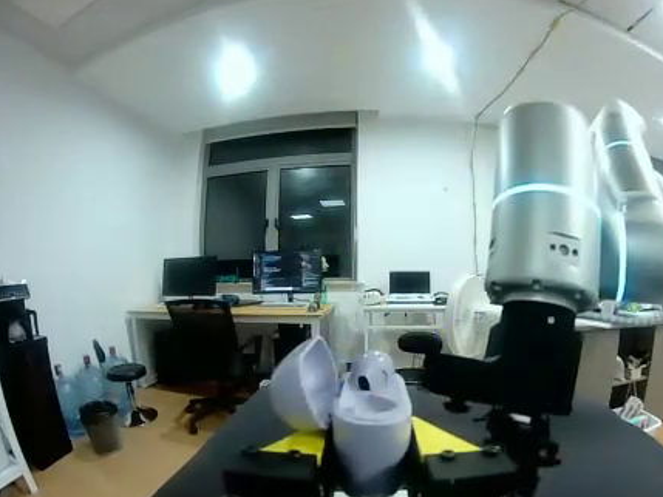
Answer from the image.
the spot at pixel <444, 184> depth from viewpoint	2.8 m.
estimated depth of the spot at pixel <311, 266>	2.5 m.
camera-to-spot at pixel <346, 264> distance	2.9 m.
viewer distance to the spot at pixel <438, 152>	2.8 m.
